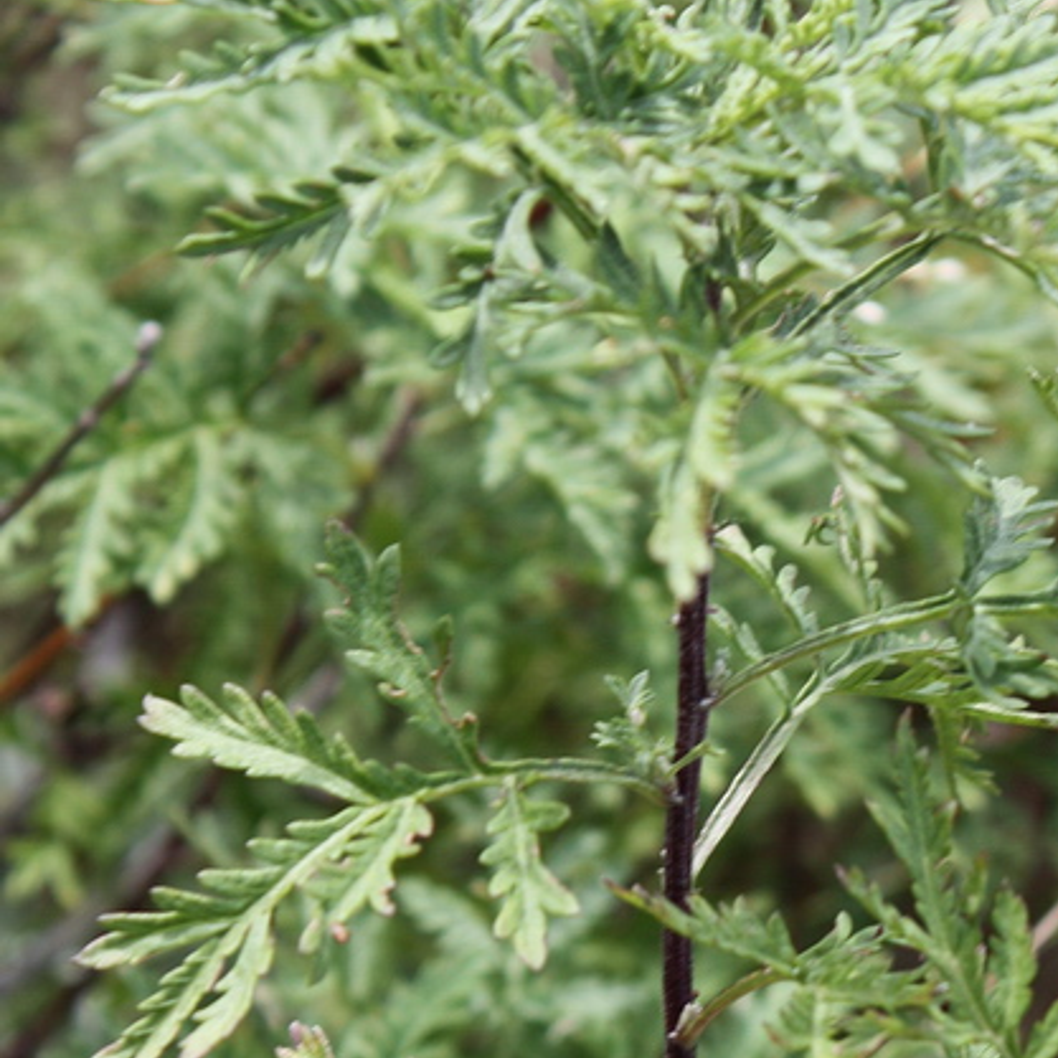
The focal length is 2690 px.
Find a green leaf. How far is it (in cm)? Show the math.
Pixel: (523, 871)
Edge pixels: (513, 780), (534, 970)
Size in pixels = sqrt((534 - 513)**2 + (970 - 780)**2) = 191 px
True size ~ 2.4 cm
Distance = focal length * true size / size in pixels = 2690 * 2.4 / 191 = 33.8 cm
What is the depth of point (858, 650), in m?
0.360
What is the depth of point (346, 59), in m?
0.321
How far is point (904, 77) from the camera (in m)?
0.316
